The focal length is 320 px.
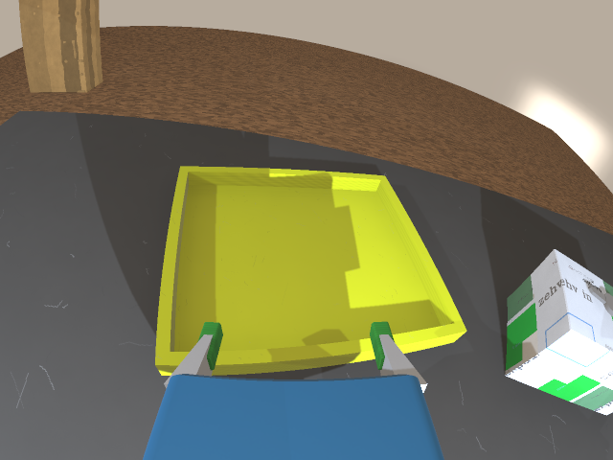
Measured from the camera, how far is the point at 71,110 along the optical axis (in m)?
1.575

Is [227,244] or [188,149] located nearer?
[227,244]

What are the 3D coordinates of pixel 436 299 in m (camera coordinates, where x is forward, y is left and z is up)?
(0.210, -0.094, -0.050)

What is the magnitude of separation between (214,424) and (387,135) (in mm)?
2144

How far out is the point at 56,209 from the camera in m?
0.207

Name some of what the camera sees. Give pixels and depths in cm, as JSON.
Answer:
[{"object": "tray", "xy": [295, 270], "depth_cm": 21.4}, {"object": "box", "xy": [562, 334], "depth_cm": 14.1}, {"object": "key", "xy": [603, 299], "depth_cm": 15.7}]

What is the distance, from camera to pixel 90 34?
1.559 meters

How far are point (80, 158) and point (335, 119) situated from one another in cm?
193.8

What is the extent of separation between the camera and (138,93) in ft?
6.075

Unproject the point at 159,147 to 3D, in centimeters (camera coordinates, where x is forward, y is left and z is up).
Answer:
(29.2, 15.1, 8.5)

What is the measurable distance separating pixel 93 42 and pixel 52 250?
95.10 inches

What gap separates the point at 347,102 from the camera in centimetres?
232.2

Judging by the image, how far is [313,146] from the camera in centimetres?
34.7

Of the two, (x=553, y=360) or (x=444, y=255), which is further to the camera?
(x=444, y=255)

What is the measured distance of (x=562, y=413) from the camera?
0.525ft

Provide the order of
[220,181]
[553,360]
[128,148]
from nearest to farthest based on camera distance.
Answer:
[553,360] < [220,181] < [128,148]

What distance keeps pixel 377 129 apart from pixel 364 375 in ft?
6.827

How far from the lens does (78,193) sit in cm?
22.5
